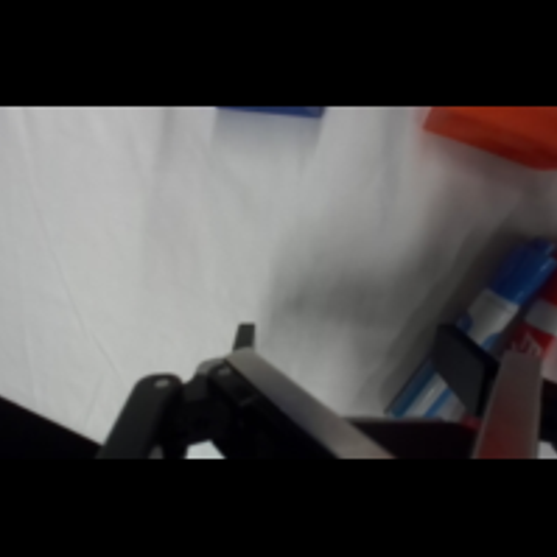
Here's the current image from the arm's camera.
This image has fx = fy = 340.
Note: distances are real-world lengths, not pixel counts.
[request] How distant is the spot at pixel (541, 281) from the spot at pixel (230, 320)? A rough figure will do.
[reply] around 16 centimetres
[request] How distant is the spot at pixel (267, 323) from the spot at pixel (496, 225)? A rough figure will do.
[reply] around 13 centimetres
[request] How distant is the spot at pixel (505, 303) from the spot at pixel (440, 149)? A rough figure will do.
[reply] around 7 centimetres
[request] Is the spot at pixel (267, 323) nearer to the point the photo was taken from than the spot at pixel (496, 225)? Reply YES or NO.
[reply] NO
[request] Tell me which of the spot at pixel (230, 320) and the spot at pixel (541, 281) is more distant from the lens.
[reply] the spot at pixel (230, 320)
[request] What's the z-distance of the spot at pixel (505, 303) from the camera? A rough figure will do.
[reply] around 15 centimetres
[request] Find the distance between the spot at pixel (96, 356) and the camera. A rough figure will do.
[reply] around 24 centimetres
